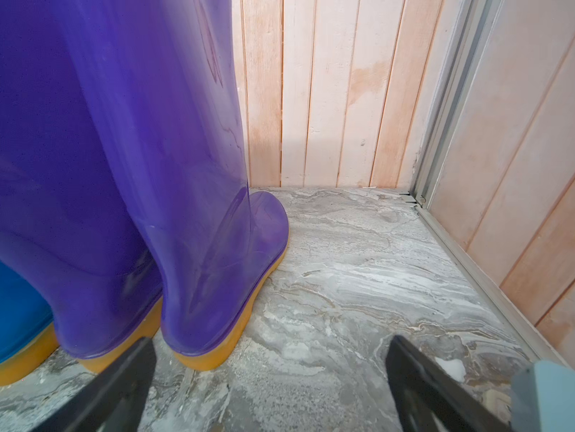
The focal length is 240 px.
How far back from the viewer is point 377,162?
1.597 ft

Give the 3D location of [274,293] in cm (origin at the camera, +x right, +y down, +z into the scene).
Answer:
(-1.6, 8.0, 27.0)

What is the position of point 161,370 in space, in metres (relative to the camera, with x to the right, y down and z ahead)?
(-0.108, 0.124, 0.202)

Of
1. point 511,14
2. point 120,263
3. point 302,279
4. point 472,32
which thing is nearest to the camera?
point 120,263

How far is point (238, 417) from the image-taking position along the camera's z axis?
0.18 meters

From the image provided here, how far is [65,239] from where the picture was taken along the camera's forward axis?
0.482ft

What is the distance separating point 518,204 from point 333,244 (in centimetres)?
23.2

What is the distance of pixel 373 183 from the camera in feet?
1.66

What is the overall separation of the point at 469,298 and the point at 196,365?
0.28 metres

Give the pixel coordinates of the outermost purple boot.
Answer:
[184, 187]

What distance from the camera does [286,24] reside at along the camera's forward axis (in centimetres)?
38.8

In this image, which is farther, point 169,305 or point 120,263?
point 120,263

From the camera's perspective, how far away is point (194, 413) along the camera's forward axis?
17.9 cm

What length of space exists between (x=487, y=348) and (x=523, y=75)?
308mm

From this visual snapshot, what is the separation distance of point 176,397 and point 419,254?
0.30 m

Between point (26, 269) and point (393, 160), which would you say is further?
point (393, 160)

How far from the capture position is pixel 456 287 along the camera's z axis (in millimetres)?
283

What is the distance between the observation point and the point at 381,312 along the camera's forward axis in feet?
0.83
